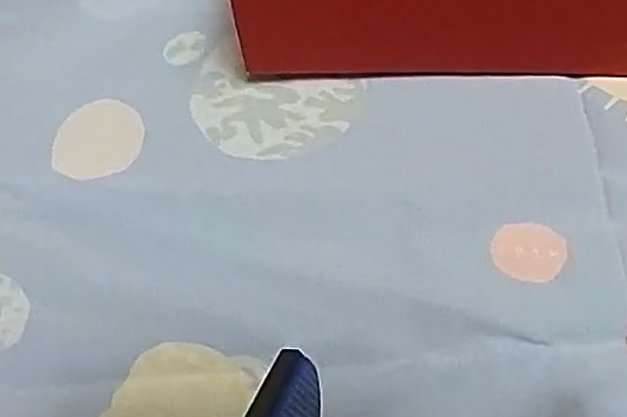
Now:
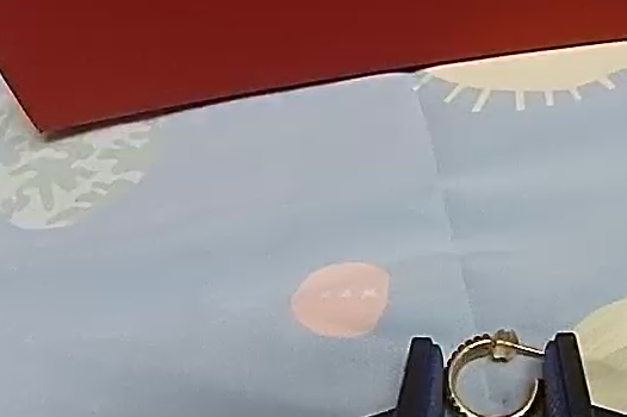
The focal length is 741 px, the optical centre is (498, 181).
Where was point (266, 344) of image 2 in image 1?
[469, 278]
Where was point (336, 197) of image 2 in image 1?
[520, 171]
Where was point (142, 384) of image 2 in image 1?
[363, 299]
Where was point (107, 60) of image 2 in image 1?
[338, 29]
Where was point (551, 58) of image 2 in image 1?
out of view
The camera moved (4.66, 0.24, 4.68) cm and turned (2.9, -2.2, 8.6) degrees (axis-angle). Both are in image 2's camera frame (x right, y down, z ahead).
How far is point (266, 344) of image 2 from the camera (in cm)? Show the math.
Same point in image 1: (469, 278)
Lens distortion: too large to triangulate
Depth ≈ 12.9 cm
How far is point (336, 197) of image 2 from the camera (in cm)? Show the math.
Same point in image 1: (520, 171)
Lens distortion: small
Corrected for the turn = (520, 171) rotated by (-2.9, 2.2, -8.6) degrees = (550, 203)
Shift in x = 550 - 336 = 214 px
Pixels from centre = 550 - 498 = 52 px
Depth = (focal length * move right - pixels from centre * move ahead) / shift = (741 * 4.66 - 52 * 4.68) / 214 = (3453.06 - 243.36) / 214 = 3209.7 / 214 = 15.0 cm
